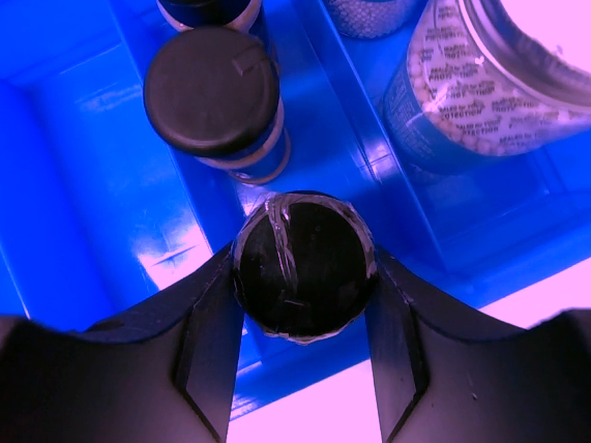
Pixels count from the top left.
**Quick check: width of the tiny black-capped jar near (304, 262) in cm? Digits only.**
4.0

